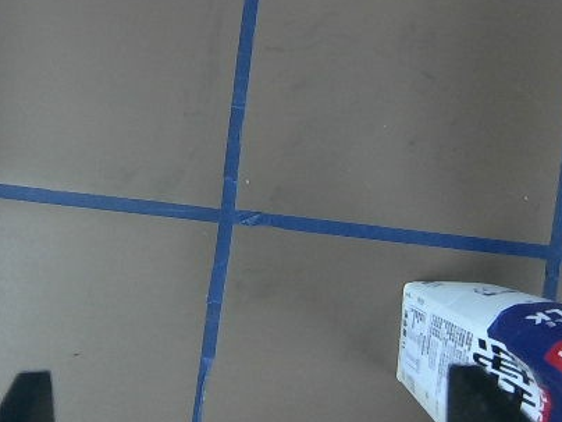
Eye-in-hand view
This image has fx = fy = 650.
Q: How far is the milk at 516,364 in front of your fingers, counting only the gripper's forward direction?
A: approx. 15.7 cm
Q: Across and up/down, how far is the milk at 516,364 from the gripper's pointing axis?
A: right 14.7 cm / down 6.8 cm
